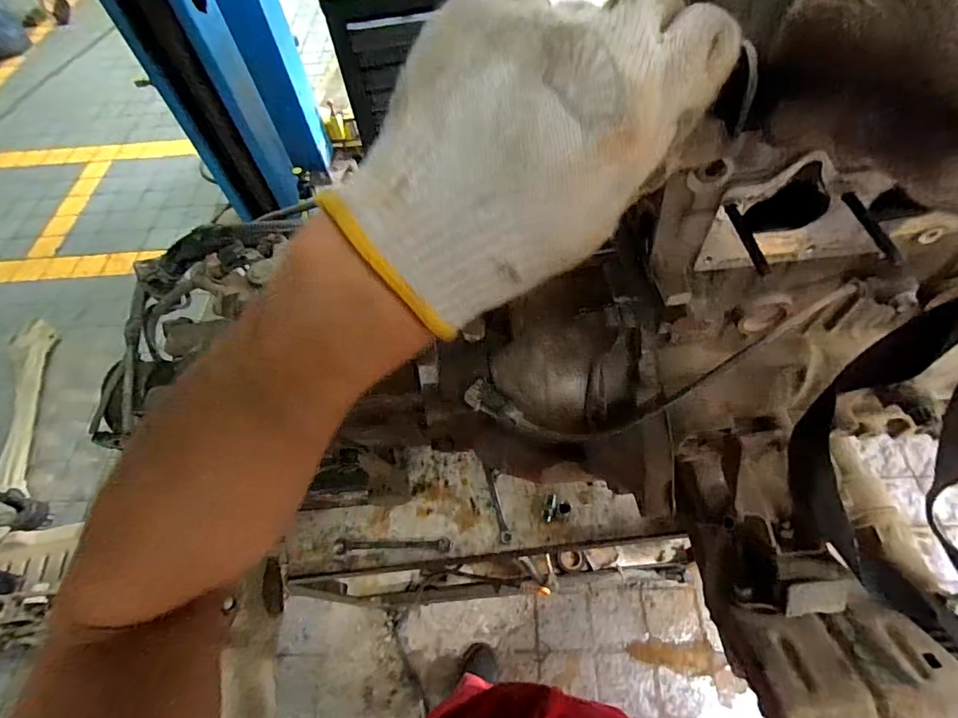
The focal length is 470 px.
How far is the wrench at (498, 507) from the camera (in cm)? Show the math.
Edge pixels: (489, 468), (507, 545)
Physical span across the line of sight ≈ 11.7 cm
Span in pixels = √((507 − 489)² + (545 − 468)²) = 79 px
Distance = focal length × physical span ÷ span in pixels = 470 × 11.7 ÷ 79 = 69.6 cm
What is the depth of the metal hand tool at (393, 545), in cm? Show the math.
Edge pixels: (335, 547), (450, 545)
Physical span across the line of sight ≈ 16.7 cm
Span in pixels = √((450 − 335)² + (547 − 545)²) = 115 px
Distance = focal length × physical span ÷ span in pixels = 470 × 16.7 ÷ 115 = 68.3 cm
